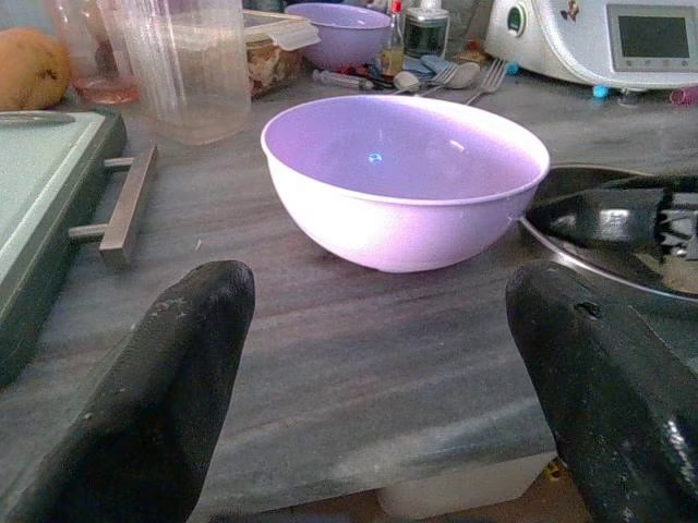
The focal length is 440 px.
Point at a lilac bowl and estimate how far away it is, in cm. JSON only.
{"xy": [405, 174], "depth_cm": 27.4}
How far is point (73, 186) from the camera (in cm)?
25.0
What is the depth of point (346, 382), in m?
0.171
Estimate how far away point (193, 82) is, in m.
0.333
